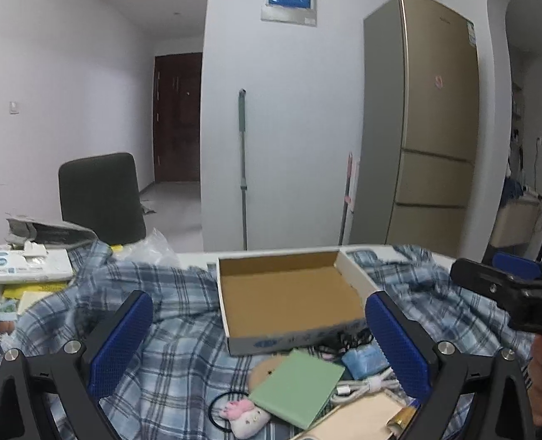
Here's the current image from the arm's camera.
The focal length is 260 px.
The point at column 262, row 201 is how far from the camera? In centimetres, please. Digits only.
153.0
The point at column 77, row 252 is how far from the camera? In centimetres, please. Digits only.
40.4
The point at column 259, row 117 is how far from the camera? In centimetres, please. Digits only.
135.7
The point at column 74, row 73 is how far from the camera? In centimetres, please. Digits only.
144.0
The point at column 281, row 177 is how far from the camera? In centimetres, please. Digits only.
149.0
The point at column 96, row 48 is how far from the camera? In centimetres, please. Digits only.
166.0
